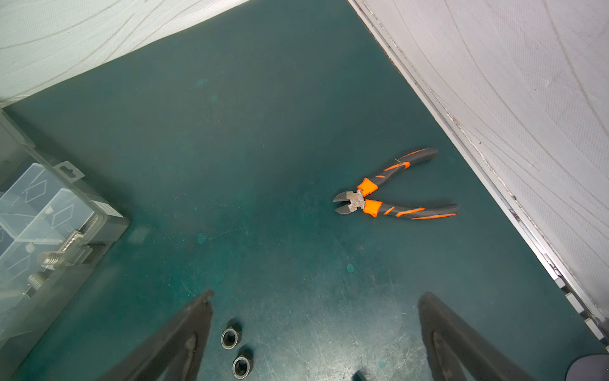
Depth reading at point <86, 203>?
Around 27.8 cm.
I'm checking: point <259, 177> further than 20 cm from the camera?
Yep.
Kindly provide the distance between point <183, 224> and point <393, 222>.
Around 29.9 cm.
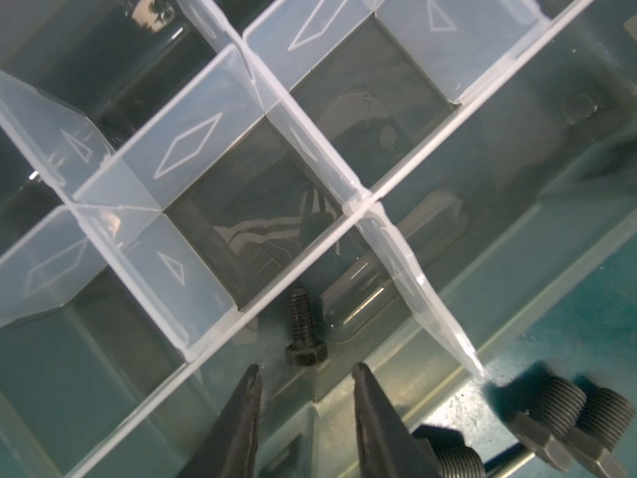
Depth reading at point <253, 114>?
Around 12.5 cm.
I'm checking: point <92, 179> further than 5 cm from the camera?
Yep.
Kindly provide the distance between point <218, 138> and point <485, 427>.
Around 18.7 cm.
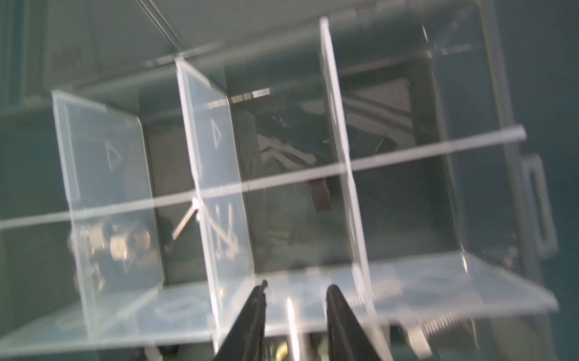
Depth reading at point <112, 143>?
Around 14.2 cm.
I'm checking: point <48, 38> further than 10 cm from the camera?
Yep.
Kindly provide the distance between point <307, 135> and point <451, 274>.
Around 11.6 cm.
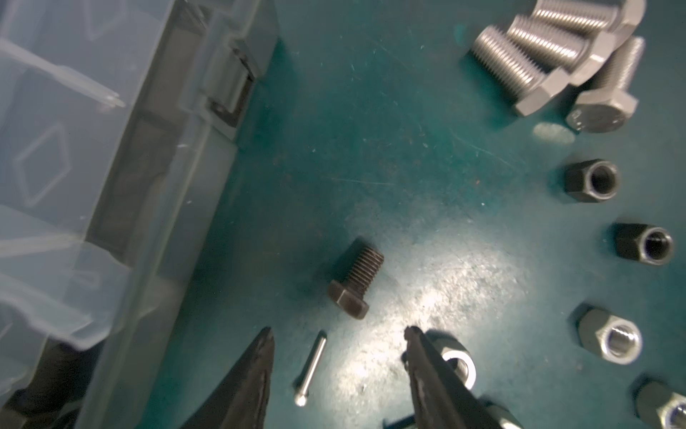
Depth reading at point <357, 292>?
Around 12.7 cm.
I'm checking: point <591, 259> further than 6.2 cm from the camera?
Yep.
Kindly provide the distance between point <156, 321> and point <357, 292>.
Around 9.4 cm.
